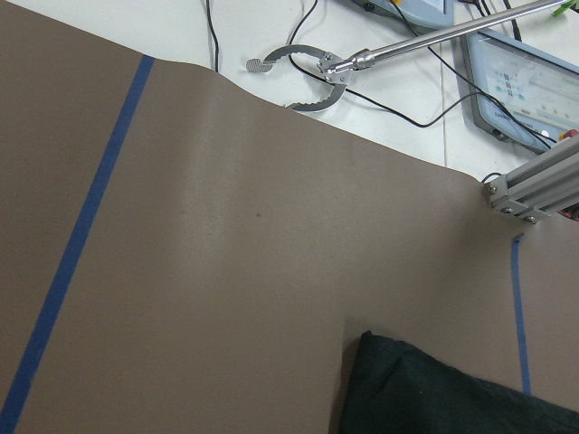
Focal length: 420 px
Is the spot at pixel column 312, row 39 in excess of 20 in from the lens? Yes or no?
yes
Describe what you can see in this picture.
A brown surface marked with blue stripes has a piece of dark cloth at the bottom right, with a metal clamp on a rod, black cables, blue-edged cases and an aluminium profile on or near a white surface at the top.
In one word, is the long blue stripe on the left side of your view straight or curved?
Straight
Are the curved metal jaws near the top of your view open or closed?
They are open.
Range to the spot at pixel column 259, row 152? Tell me briefly.
Close to 14.5 in.
